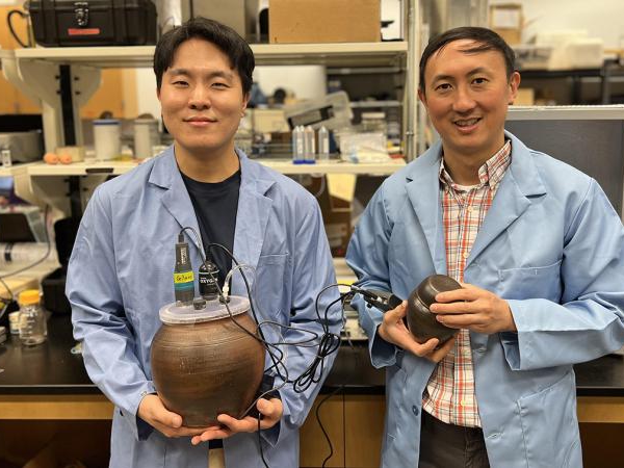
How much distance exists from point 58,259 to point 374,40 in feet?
4.83

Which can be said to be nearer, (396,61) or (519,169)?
(519,169)

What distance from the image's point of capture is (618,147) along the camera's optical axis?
1718 millimetres

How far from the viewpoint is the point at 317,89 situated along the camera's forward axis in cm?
587

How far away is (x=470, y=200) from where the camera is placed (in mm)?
1316

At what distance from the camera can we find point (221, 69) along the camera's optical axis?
4.07ft

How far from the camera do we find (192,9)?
2009 mm

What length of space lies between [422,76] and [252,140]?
107cm

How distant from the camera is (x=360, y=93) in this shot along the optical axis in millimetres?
5099

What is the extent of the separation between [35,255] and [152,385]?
1611mm

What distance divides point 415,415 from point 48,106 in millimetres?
1757

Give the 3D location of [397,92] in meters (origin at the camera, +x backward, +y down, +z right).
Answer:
(-2.52, -0.62, 0.37)

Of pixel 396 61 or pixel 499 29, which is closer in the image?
pixel 396 61

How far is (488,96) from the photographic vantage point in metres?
1.19

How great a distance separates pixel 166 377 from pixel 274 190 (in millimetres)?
484

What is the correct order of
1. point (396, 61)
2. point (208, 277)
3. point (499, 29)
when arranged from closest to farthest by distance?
point (208, 277)
point (396, 61)
point (499, 29)

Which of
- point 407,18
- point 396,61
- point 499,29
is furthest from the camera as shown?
point 499,29

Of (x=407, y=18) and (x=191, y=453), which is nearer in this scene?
(x=191, y=453)

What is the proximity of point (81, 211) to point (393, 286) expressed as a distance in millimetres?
1466

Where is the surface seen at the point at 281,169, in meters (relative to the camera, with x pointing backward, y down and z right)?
(-1.99, -0.22, -0.10)

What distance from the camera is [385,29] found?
7.13 ft

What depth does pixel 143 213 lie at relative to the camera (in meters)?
1.32

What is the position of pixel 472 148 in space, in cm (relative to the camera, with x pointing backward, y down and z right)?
(-123, -18, 34)
